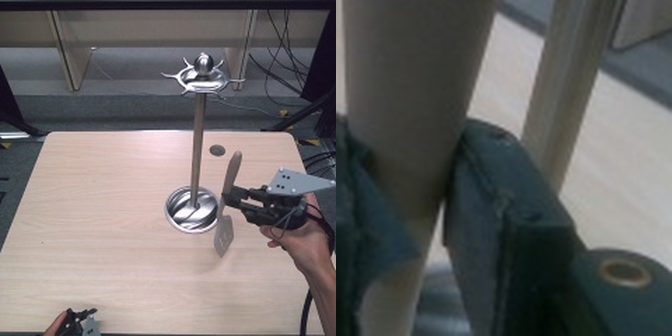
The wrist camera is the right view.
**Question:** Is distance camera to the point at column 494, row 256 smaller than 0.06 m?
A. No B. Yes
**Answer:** A

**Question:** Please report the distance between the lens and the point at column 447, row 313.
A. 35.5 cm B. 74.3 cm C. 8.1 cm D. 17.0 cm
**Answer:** A

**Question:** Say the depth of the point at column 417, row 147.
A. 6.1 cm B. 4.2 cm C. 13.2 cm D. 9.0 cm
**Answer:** D

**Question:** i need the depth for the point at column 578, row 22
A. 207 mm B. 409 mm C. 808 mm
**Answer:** A

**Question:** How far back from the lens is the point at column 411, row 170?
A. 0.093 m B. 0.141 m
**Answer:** A

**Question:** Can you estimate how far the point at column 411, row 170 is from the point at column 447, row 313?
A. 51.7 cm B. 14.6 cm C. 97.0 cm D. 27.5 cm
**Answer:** D

